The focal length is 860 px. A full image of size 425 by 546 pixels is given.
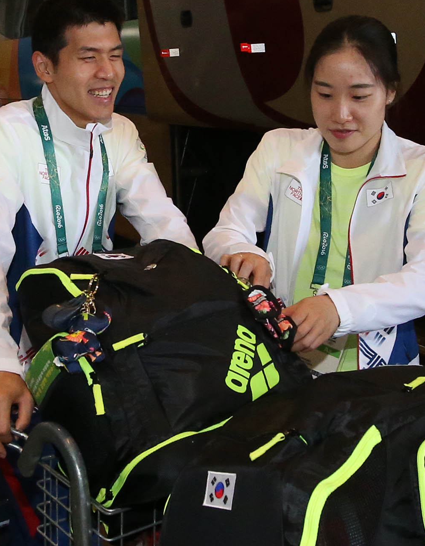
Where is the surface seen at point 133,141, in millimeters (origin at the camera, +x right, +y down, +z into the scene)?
(-222, -367, 2404)

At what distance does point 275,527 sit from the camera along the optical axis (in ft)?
4.00

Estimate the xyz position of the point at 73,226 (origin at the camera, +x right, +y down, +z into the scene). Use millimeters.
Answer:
(-368, -124, 2264)

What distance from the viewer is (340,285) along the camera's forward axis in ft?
7.70

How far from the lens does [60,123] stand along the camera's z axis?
7.27ft

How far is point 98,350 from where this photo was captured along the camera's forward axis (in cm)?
150

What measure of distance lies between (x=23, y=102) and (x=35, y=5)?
7336 millimetres

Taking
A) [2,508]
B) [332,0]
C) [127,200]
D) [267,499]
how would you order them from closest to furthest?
1. [267,499]
2. [127,200]
3. [2,508]
4. [332,0]

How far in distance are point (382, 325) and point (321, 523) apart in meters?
0.91

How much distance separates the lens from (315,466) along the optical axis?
128cm

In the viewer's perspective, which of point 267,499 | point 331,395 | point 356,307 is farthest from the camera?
point 356,307

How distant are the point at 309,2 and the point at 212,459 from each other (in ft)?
12.1

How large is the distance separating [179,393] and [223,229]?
0.89 m

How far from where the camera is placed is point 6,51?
33.8ft

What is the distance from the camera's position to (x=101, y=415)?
57.9 inches

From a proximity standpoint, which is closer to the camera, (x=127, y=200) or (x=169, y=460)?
(x=169, y=460)

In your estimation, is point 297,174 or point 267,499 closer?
point 267,499

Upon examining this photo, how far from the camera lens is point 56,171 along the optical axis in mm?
2198

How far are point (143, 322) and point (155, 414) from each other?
0.57ft

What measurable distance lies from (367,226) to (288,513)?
47.4 inches

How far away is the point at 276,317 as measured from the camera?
173 centimetres

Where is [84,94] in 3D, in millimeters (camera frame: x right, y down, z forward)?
(-326, -451, 2172)

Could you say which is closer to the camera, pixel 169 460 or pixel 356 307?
pixel 169 460
